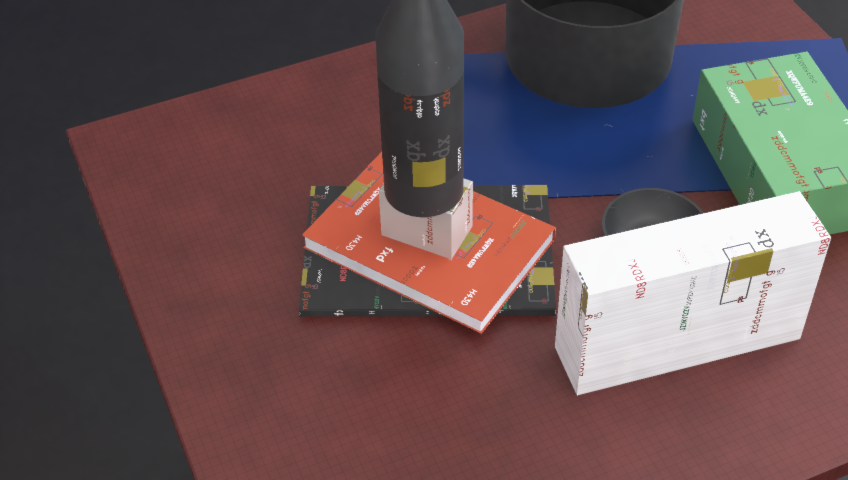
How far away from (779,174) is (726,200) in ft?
0.302

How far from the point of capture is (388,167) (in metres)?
1.212

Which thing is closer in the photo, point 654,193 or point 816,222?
point 816,222

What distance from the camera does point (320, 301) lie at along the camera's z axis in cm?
127.8

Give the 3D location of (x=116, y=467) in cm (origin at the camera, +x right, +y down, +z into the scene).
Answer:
(-44.5, 32.9, 190.3)

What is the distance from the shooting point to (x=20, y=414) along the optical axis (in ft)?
6.463

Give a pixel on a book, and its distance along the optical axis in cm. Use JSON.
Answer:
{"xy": [425, 273], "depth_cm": 127.4}

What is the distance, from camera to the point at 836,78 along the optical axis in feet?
4.930

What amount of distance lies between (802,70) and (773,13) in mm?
212

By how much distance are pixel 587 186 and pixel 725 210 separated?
0.244 metres

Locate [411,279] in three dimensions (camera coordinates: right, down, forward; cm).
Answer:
(-1.2, 3.8, 126.9)

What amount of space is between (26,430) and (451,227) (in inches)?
38.42

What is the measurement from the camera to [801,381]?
1.217 metres

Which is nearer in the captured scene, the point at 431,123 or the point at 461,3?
the point at 431,123

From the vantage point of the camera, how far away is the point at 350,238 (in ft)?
4.290

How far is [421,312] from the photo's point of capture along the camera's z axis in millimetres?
1271

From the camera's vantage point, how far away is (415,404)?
1207 millimetres

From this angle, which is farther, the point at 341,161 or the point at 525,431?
the point at 341,161
